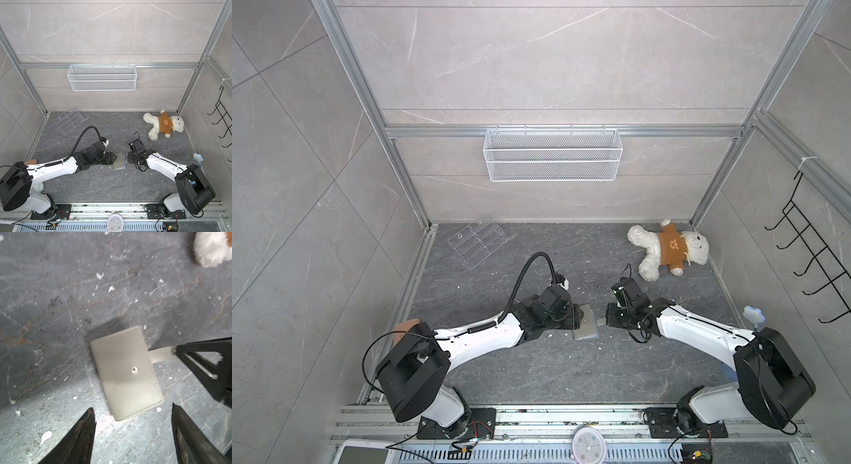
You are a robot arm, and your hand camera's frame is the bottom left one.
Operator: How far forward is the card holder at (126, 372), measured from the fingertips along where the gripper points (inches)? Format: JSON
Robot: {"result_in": 2.9}
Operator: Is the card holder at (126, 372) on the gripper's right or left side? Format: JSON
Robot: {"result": "left"}
